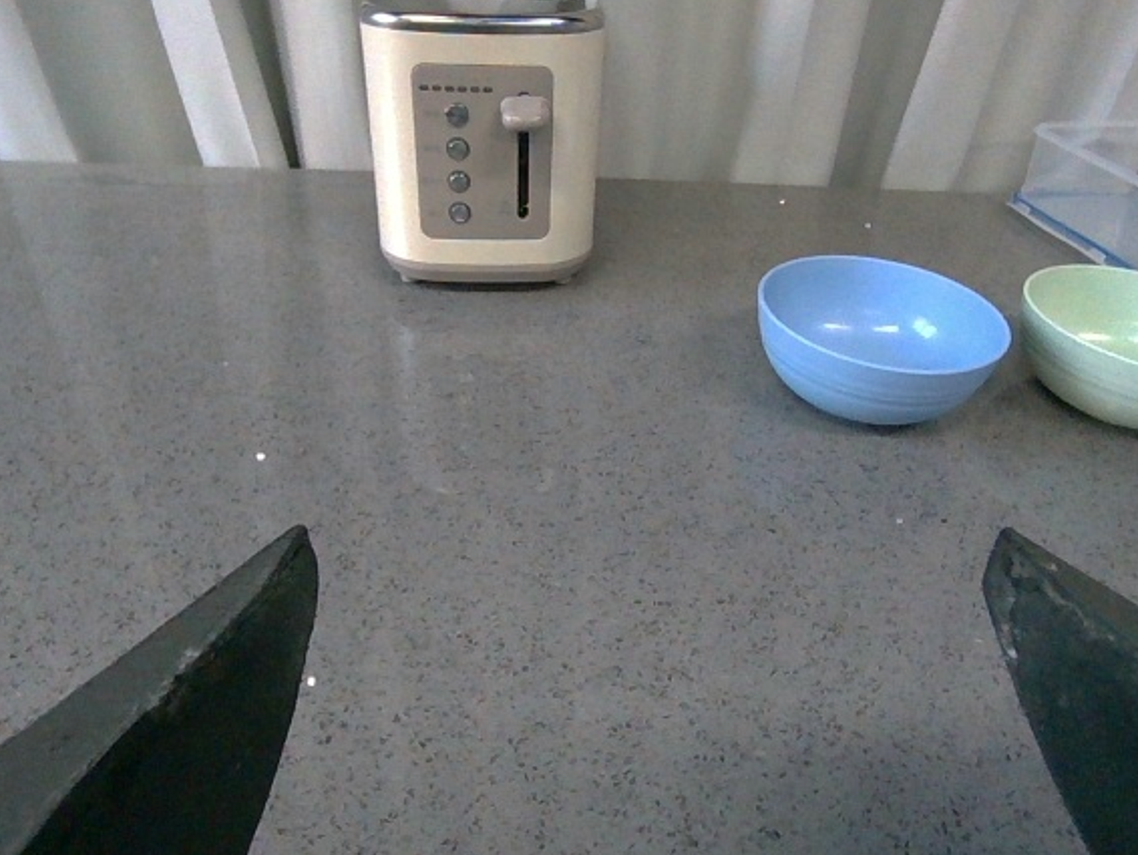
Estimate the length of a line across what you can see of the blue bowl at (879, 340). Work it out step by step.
Actual size ≈ 12.7 cm
Edge pixels: (763, 339), (1010, 339)
Apparent size = 1010 - 763 = 247 px
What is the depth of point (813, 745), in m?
0.278
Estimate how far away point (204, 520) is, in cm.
36.1
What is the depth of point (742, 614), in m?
0.327
